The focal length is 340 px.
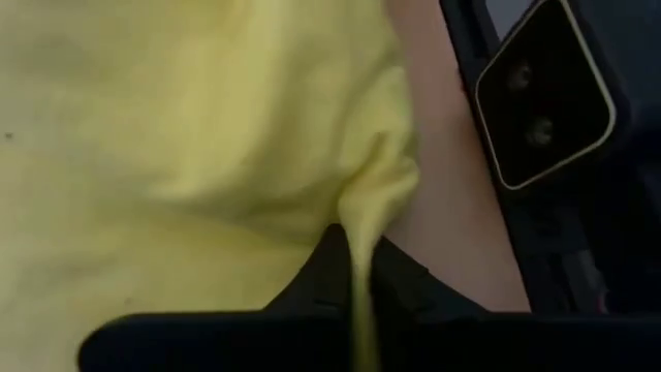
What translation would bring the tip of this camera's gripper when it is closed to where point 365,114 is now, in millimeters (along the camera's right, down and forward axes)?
(0, -44, 0)

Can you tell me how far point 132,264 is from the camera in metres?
0.102

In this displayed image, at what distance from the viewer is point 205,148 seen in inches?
4.27

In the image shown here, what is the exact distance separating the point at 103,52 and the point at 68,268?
7.8 cm

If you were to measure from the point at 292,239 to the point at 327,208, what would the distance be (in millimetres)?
16

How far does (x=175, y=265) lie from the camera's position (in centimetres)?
10.3

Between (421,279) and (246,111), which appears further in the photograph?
(246,111)

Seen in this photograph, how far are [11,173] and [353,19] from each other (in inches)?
4.85

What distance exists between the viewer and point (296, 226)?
10.9 centimetres

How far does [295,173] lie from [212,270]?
4.0 centimetres

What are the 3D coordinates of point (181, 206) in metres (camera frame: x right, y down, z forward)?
(-0.048, 0.005, 0.106)

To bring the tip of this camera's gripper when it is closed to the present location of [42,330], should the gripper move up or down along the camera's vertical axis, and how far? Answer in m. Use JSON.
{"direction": "down", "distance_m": 0.021}

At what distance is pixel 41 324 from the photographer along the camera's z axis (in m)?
0.094

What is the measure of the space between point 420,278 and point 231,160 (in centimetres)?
6.5

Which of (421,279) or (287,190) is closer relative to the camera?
(421,279)

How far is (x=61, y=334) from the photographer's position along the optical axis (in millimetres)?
94

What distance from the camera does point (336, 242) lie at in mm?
93

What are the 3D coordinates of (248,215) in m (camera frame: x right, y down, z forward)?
(-0.027, 0.008, 0.108)

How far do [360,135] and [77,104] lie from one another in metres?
0.099

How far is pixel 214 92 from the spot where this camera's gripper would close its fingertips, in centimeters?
7.4

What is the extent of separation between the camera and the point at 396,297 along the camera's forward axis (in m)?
0.068

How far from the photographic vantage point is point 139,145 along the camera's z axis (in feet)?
0.365

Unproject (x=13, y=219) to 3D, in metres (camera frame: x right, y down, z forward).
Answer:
(-0.097, 0.009, 0.101)

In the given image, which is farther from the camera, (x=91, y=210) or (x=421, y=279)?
(x=91, y=210)
